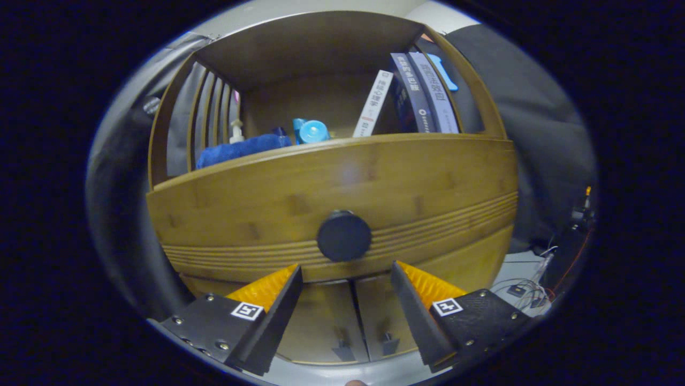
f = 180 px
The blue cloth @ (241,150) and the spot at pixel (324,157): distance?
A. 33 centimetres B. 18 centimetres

B

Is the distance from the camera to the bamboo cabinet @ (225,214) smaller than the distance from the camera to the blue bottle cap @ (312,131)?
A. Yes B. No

A

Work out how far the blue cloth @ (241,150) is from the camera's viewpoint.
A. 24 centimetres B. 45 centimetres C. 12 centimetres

A

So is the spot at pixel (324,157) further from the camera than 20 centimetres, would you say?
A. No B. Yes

A

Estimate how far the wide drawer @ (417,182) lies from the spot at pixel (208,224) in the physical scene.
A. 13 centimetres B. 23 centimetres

B

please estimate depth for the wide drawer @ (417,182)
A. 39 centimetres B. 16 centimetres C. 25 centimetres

B

